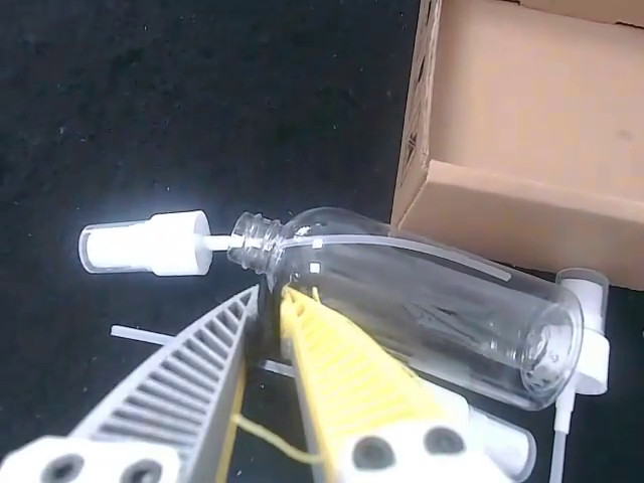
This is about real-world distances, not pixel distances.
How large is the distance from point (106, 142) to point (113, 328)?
3.65 inches

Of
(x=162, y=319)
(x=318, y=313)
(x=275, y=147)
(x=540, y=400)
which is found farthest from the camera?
(x=275, y=147)

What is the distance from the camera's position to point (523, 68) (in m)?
0.239

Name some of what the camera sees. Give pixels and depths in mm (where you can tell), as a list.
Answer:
- clear bottle [413,292]
- cardboard box [523,132]: 221 mm

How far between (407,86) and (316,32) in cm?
6.2

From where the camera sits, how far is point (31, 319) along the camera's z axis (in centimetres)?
18.1

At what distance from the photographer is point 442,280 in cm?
14.9

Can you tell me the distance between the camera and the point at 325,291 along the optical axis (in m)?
0.148

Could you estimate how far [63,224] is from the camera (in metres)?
0.199

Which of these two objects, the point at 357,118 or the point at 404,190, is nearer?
the point at 404,190

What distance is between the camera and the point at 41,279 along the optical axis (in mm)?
188

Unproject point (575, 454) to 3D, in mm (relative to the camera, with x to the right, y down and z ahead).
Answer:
(91, 76, 159)

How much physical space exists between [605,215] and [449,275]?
0.161ft

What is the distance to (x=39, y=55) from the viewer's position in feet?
0.782

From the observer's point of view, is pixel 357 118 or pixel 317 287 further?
pixel 357 118

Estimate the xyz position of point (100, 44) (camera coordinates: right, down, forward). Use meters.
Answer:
(-0.113, -0.102, 0.244)

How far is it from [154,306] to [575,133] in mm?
208

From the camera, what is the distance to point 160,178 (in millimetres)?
211
